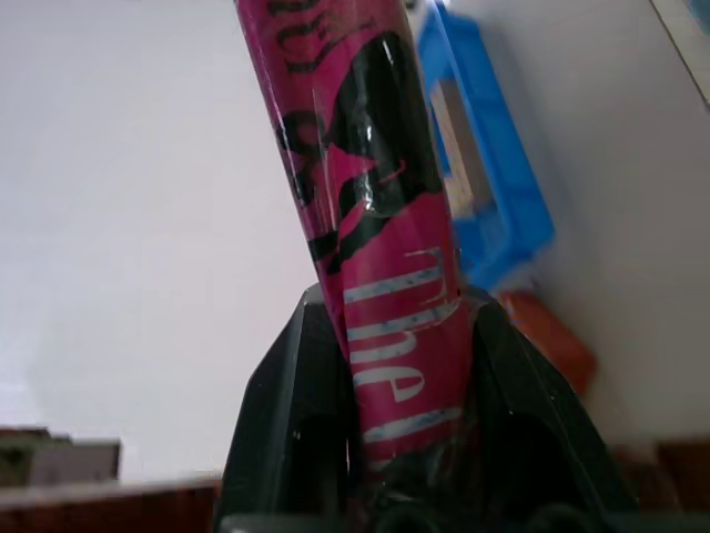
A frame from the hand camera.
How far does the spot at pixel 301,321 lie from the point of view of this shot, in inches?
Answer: 2.7 inches
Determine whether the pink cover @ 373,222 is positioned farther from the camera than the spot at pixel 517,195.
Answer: no
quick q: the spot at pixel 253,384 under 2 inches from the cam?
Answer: no
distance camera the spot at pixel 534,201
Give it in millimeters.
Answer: 435 millimeters
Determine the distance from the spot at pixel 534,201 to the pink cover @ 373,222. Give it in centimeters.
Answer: 42.1 centimeters
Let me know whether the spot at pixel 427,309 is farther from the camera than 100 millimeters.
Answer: no
